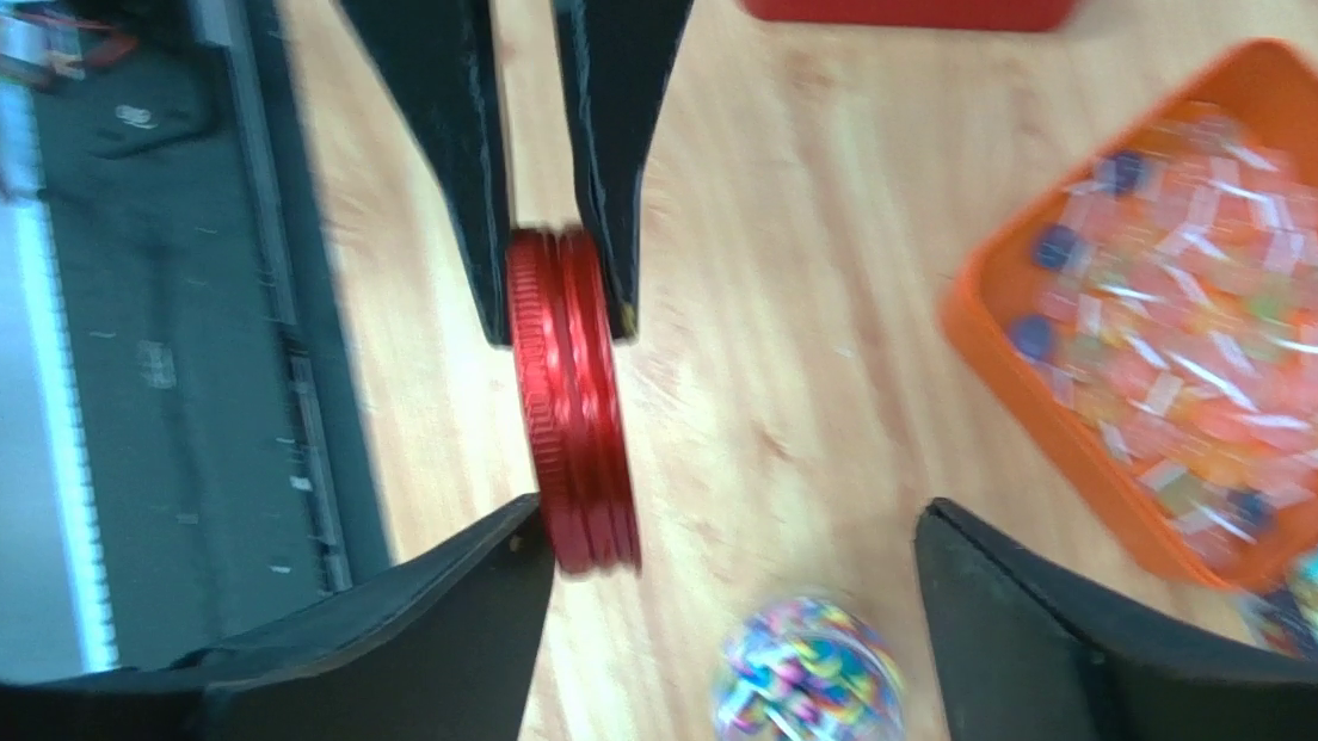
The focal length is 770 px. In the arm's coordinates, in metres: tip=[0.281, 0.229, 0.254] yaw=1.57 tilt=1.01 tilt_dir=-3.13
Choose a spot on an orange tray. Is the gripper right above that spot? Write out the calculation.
Orange tray: pixel (1261, 81)
Where the gripper would land: (746, 523)
Gap right in the image ≈ 0.239 m
Gap up in the image ≈ 0.201 m
Image right, in the arm's axes = (cos(yaw), sin(yaw)) = (cos(1.57), sin(1.57)) = (0.001, 1.000)
Image up, in the arm's axes = (-sin(yaw), cos(yaw)) = (-1.000, 0.001)
Move = gap right × image right + gap up × image up = 0.239 × (0.001, 1.000) + 0.201 × (-1.000, 0.001) = (-0.201, 0.239) m
Target = tip + move = (0.281, 0.229) + (-0.201, 0.239) = (0.080, 0.468) m
Length of the move = √((-0.201)² + 0.239²) = 0.312 m
Lined up (within 0.02 m)? 0.312 ≥ 0.02, so no
